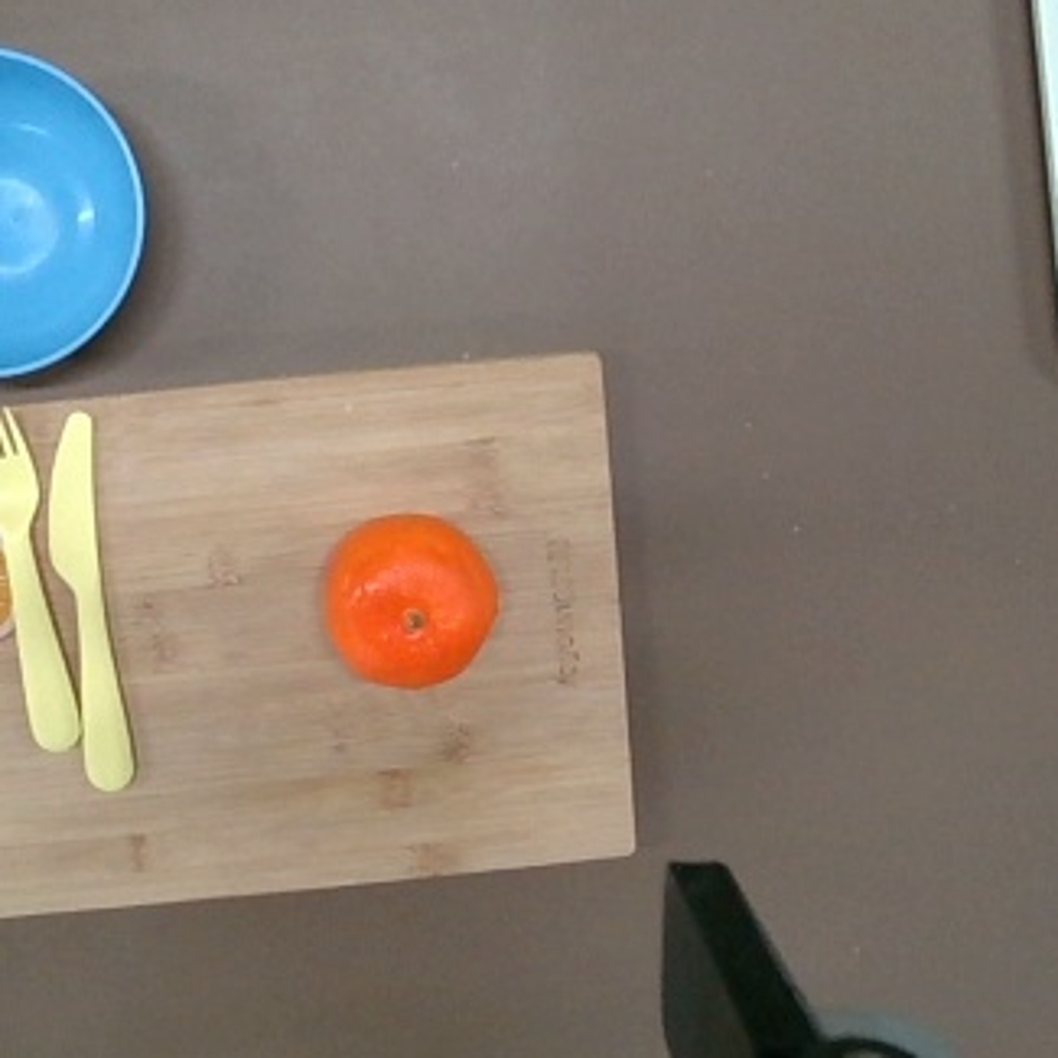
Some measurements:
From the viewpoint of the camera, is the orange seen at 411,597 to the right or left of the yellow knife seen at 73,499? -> right
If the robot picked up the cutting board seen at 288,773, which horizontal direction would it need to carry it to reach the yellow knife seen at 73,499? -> left
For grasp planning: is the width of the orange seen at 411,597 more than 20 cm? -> No
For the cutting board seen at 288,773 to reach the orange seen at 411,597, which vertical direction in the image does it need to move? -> up
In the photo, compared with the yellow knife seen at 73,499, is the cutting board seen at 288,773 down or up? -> down
